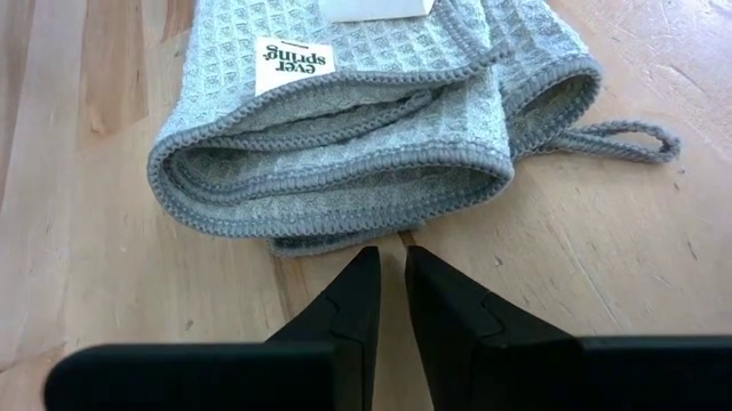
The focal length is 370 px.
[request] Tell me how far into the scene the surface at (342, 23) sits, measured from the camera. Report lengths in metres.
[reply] 0.113
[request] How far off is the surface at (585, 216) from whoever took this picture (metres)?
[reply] 0.103
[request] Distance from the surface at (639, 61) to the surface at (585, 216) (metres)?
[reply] 0.057
